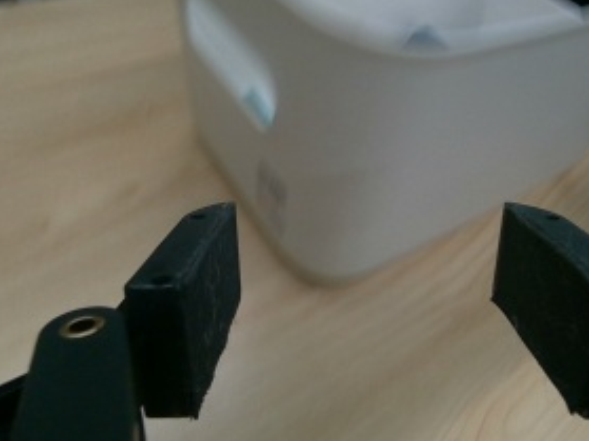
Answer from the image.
**Question:** I'd like the distance from the camera to point [22, 165]. Use inches. Number only.
**Answer:** 11.0

**Question:** I'd like the distance from the camera to point [286, 203]. Use inches. Number only.
**Answer:** 8.1

**Question:** I'd like the distance from the camera to point [410, 416]. Use inches. Number only.
**Answer:** 8.2

**Question:** I'd like the distance from the camera to point [545, 161]. Use inches. Number only.
**Answer:** 10.5

